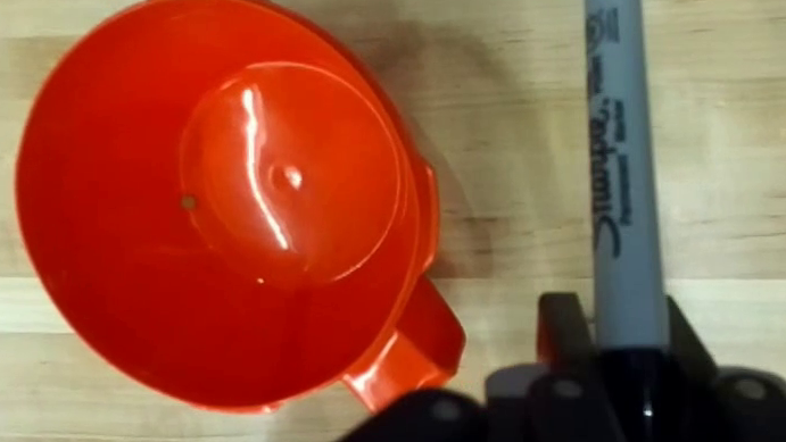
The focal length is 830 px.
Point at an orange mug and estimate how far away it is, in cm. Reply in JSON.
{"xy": [230, 213], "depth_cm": 35.3}
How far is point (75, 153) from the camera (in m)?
0.299
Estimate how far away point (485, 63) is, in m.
0.326
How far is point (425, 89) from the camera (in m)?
0.332
